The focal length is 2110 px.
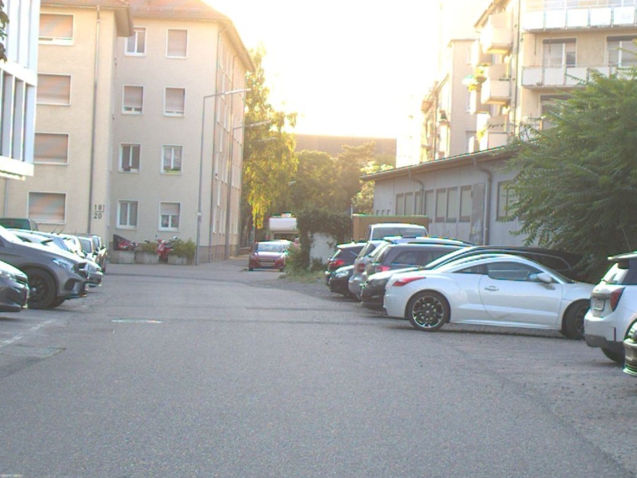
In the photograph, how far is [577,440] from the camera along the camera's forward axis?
16.3 meters

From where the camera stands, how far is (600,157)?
126ft

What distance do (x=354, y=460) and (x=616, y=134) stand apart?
22.1 metres

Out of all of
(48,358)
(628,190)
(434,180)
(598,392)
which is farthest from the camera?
(434,180)

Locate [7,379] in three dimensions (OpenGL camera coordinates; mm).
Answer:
(-3148, -1411, -21387)

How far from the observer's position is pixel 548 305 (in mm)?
35186

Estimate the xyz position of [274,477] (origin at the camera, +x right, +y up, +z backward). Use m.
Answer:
(-0.28, -1.49, -13.32)

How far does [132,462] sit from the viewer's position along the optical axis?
13.9 m

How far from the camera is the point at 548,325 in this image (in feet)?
115

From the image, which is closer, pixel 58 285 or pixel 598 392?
pixel 598 392

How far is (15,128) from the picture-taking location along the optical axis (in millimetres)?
72507

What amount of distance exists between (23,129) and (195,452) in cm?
6148

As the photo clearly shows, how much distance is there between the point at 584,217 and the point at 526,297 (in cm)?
544

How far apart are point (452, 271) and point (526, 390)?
1409cm

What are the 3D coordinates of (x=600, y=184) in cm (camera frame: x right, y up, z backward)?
(520, 100, -3894)

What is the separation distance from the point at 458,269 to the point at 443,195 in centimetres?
3349

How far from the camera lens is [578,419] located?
18.1m

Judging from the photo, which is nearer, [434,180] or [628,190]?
[628,190]

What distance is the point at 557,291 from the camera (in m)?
35.2

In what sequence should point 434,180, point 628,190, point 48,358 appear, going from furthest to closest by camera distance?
point 434,180, point 628,190, point 48,358

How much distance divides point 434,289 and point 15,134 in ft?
130

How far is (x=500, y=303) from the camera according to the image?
116ft
